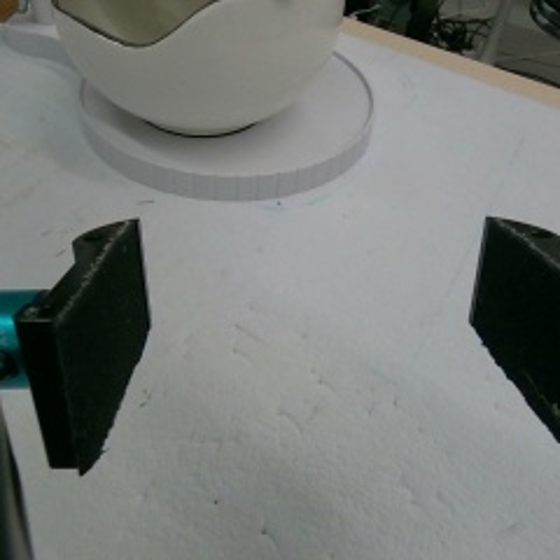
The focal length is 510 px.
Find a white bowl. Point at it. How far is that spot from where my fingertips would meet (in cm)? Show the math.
Where the fingertips would meet: at (310, 309), depth ≈ 11.2 cm
White bowl: at (204, 64), depth ≈ 19.9 cm
Ahead = object depth - fingertip depth = 19.9 - 11.2 = 8.7 cm
Right of the fingertips ≈ -3.5 cm
Down from the fingertips ≈ -9.1 cm
Distance = sqrt(ahead^2 + right^2 + down^2) = sqrt(8.7^2 + (-3.5)^2 + (-9.1)^2) = 13.1 cm
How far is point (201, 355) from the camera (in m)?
0.188
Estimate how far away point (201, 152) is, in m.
0.248
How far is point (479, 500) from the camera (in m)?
0.161
